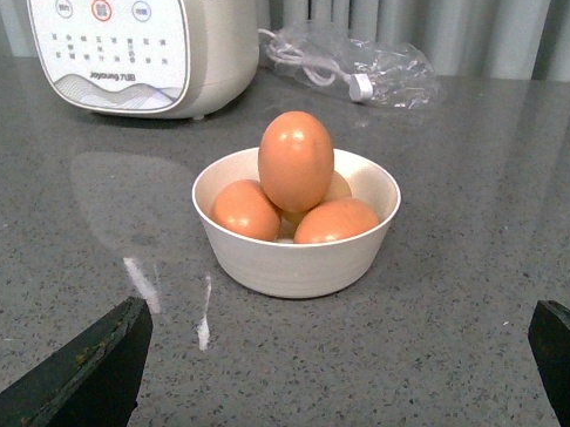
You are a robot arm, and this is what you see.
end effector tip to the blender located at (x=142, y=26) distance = 14.8 inches
